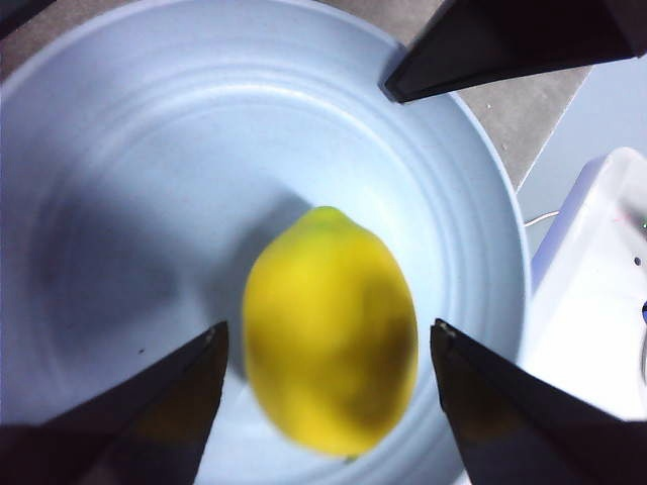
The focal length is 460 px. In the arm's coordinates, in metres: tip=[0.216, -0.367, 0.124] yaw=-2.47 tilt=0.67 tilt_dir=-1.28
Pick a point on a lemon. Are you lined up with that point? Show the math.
Lemon: pixel (329, 327)
Spot straight below the gripper: (330, 335)
Error right in the image ~ 0.000 m
Error up in the image ~ 0.003 m
Image right, in the arm's axes = (cos(yaw), sin(yaw)) = (cos(-2.47), sin(-2.47)) = (-0.783, -0.622)
Image up, in the arm's axes = (-sin(yaw), cos(yaw)) = (0.622, -0.783)
Move = error right * image right + error up * image up = 0.000 * (-0.783, -0.622) + 0.003 * (0.622, -0.783) = (0.002, -0.002) m
New position = tip + move = (0.216, -0.367) + (0.002, -0.002) = (0.218, -0.369) m
Length of the move = sqrt(0.002**2 + (-0.002)**2) = 0.003 m
Lined up (within 0.02 m)? 0.003 < 0.02, so yes
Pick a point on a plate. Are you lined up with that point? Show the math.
Plate: pixel (122, 202)
Spot straight below the gripper: (330, 335)
Error right in the image ~ -0.069 m
Error up in the image ~ 0.058 m
Image right, in the arm's axes = (cos(yaw), sin(yaw)) = (cos(-2.47), sin(-2.47)) = (-0.783, -0.622)
Image up, in the arm's axes = (-sin(yaw), cos(yaw)) = (0.622, -0.783)
Move = error right * image right + error up * image up = -0.069 * (-0.783, -0.622) + 0.058 * (0.622, -0.783) = (0.090, -0.002) m
New position = tip + move = (0.216, -0.367) + (0.090, -0.002) = (0.306, -0.369) m
Length of the move = sqrt(0.090**2 + (-0.002)**2) = 0.090 m
Lined up (within 0.02 m)? 0.090 >= 0.02, so no
